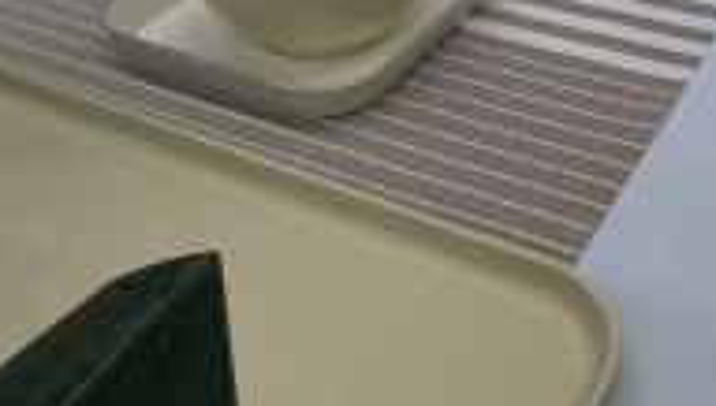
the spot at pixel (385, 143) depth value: 33 centimeters
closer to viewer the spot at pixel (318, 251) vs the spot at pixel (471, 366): The spot at pixel (471, 366)
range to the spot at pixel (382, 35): 38 centimeters
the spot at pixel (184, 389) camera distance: 8 centimeters
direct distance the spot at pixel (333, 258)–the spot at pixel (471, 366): 7 centimeters
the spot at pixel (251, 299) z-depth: 27 centimeters
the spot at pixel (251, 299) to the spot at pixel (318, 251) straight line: 3 centimeters
